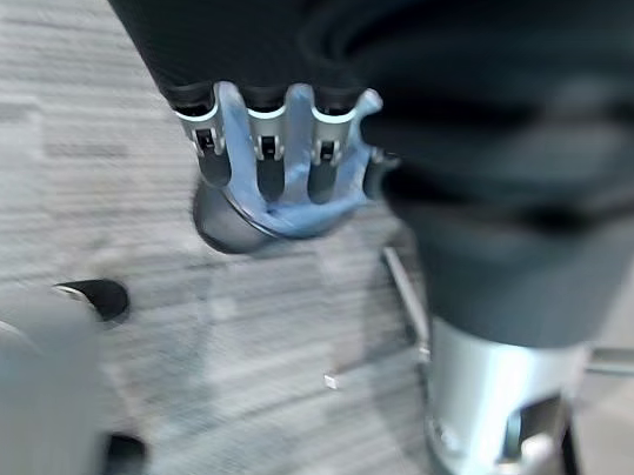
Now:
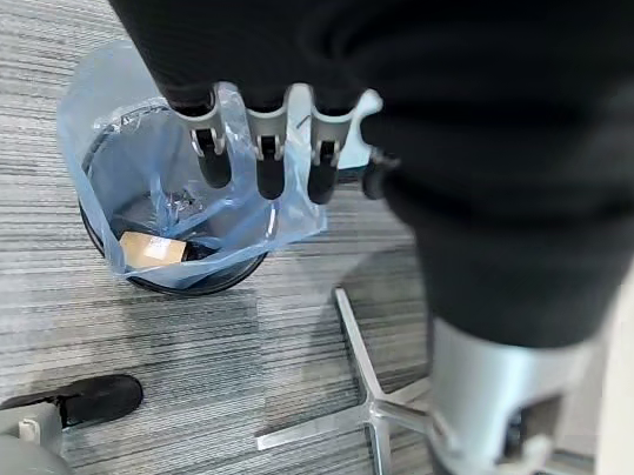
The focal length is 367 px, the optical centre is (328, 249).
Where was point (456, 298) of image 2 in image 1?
on the gripper
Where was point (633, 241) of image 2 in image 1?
on the gripper
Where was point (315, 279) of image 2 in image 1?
[365, 239]
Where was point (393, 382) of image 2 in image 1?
hidden
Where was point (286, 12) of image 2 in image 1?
on the gripper
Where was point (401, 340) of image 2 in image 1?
hidden
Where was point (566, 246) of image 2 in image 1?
on the gripper
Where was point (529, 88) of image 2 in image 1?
on the gripper
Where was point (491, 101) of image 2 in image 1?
on the gripper
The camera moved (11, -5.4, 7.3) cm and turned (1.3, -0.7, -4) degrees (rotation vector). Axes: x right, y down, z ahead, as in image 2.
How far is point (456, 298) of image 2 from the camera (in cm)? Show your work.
In image 1: it moves with the camera, so can't triangulate
Depth by eye ~ 6.2 cm
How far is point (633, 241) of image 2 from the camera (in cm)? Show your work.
In image 1: it moves with the camera, so can't triangulate
Depth by eye ~ 5.1 cm
